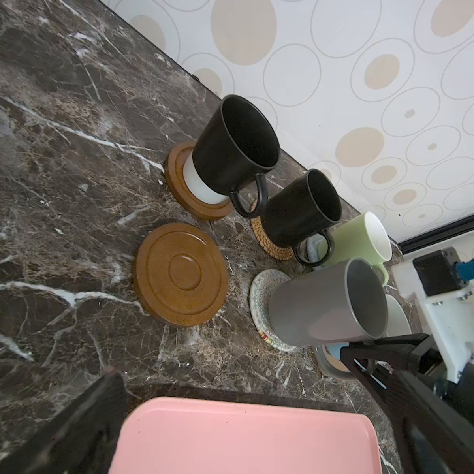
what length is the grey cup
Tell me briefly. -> Somewhere around 0.136 m.
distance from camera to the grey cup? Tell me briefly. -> It's about 0.268 m away.
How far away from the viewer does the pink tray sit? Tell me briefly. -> The pink tray sits about 0.237 m away.
